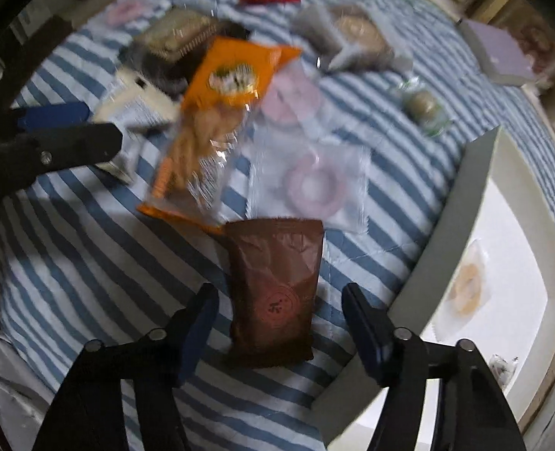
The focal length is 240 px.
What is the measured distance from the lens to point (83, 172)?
119 mm

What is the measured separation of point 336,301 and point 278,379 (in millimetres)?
61

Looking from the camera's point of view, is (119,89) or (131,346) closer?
(131,346)

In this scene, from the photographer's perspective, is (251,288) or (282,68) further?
(282,68)

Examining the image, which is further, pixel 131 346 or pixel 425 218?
pixel 425 218

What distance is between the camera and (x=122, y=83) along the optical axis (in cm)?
10.6

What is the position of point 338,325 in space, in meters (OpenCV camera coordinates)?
(0.038, 0.061, 0.133)

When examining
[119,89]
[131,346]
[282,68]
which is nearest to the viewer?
[131,346]

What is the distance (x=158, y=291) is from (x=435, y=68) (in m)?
0.306

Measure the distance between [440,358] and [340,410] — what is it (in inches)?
2.66

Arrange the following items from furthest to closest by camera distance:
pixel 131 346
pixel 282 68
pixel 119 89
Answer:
pixel 282 68, pixel 119 89, pixel 131 346

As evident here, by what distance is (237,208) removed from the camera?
0.133 meters

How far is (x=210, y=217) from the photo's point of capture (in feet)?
0.381

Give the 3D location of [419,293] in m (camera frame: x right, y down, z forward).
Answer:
(0.083, 0.040, 0.116)

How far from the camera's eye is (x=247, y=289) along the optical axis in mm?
114

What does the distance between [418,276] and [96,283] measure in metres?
0.204

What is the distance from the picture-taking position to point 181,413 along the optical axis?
10.9 cm

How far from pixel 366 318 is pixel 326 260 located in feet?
0.181

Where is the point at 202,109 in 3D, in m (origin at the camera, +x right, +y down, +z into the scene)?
(-0.039, -0.061, 0.109)

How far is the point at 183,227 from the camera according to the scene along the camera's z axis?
0.416 ft

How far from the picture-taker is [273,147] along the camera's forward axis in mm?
136

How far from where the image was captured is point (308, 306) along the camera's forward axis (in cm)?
12.2

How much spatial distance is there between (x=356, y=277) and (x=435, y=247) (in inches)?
2.29
